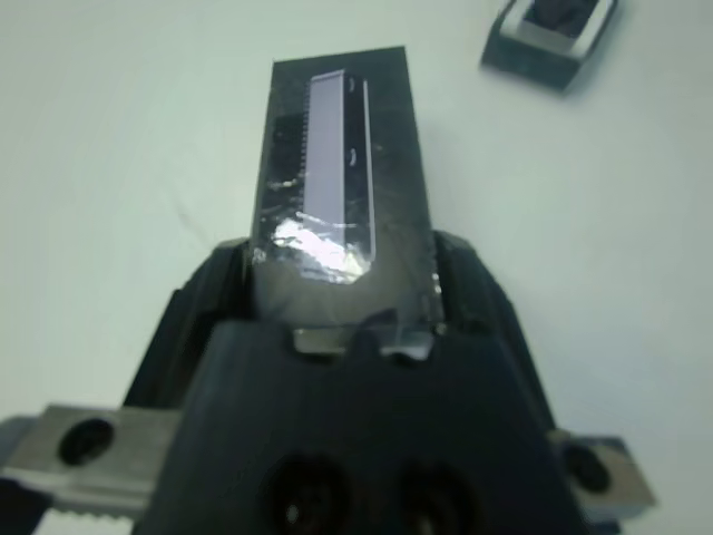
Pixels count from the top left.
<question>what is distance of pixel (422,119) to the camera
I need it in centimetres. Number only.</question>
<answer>17.2</answer>
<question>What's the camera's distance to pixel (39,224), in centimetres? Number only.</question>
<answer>17.3</answer>
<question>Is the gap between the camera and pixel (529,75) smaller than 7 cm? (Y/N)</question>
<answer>N</answer>
